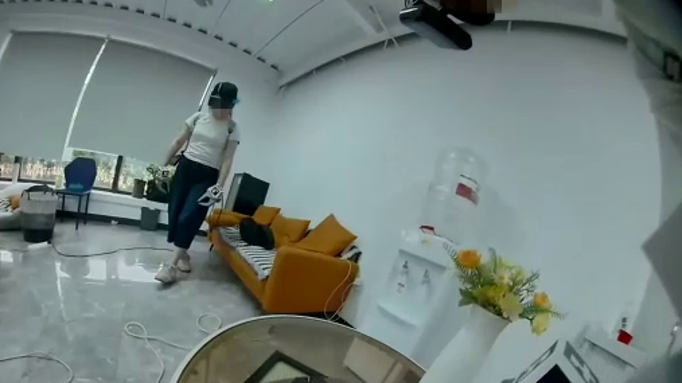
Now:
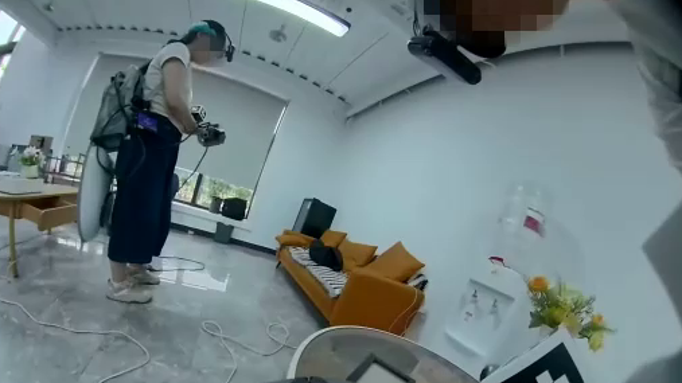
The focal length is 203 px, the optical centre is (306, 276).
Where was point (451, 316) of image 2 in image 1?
[383, 288]
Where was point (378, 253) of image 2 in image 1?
[311, 227]
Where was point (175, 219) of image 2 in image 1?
[96, 210]
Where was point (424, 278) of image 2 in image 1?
[357, 250]
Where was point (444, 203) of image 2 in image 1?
[375, 173]
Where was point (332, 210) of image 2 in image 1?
[265, 184]
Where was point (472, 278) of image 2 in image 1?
[402, 249]
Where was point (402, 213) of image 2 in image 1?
[334, 184]
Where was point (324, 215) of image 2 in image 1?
[257, 190]
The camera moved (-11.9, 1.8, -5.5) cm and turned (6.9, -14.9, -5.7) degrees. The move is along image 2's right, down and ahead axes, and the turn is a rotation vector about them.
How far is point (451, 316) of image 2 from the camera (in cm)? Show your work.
Match in image 1: (383, 288)
Lens distortion: too large to triangulate
Depth by eye ≈ 89.0 cm
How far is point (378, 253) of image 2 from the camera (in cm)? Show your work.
Match in image 1: (311, 227)
Lens distortion: small
Without the rotation = (311, 227) rotated by (-6.9, 14.9, 5.7) degrees = (369, 254)
Disparity in x = 369 - 378 = -9 px, too small to triangulate
Depth by eye ≈ 188.4 cm
